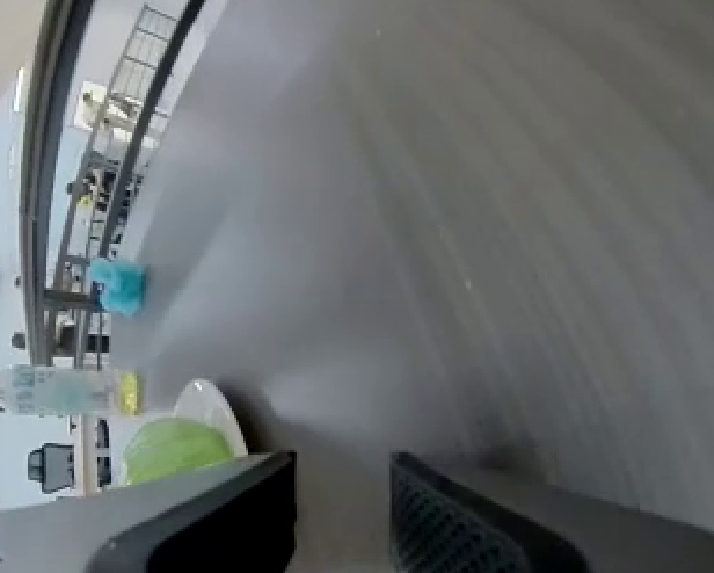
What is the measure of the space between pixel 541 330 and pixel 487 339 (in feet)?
0.050

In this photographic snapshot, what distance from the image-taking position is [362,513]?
4.48 inches

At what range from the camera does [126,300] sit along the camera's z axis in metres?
0.445

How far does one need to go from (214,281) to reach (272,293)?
0.287ft

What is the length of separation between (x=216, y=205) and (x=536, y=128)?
24.3 cm

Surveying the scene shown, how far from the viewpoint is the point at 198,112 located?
0.375 metres

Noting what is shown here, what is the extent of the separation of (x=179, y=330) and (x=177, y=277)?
2.38 inches

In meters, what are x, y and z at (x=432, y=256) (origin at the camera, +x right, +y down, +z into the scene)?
(0.024, -0.010, 0.112)

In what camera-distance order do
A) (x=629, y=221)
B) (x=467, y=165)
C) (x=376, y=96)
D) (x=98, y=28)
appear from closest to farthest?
(x=629, y=221)
(x=467, y=165)
(x=376, y=96)
(x=98, y=28)

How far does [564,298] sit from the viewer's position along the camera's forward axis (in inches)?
3.17

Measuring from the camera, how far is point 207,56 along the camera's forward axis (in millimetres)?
408

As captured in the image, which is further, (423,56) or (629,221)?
(423,56)

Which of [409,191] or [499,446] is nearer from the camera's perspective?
[499,446]

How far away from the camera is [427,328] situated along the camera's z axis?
109 mm

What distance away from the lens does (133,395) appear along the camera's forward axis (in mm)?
412

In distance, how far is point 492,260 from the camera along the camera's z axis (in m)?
0.096

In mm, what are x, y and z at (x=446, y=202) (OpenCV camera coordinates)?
(29, -27, 110)

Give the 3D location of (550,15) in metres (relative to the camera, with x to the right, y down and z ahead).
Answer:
(0.063, -0.087, 0.088)

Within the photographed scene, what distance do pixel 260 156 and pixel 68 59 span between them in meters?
0.574

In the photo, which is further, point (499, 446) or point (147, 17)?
point (147, 17)

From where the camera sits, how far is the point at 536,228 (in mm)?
88

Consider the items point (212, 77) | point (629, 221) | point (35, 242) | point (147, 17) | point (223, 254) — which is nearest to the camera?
point (629, 221)

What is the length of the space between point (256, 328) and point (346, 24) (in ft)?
0.594
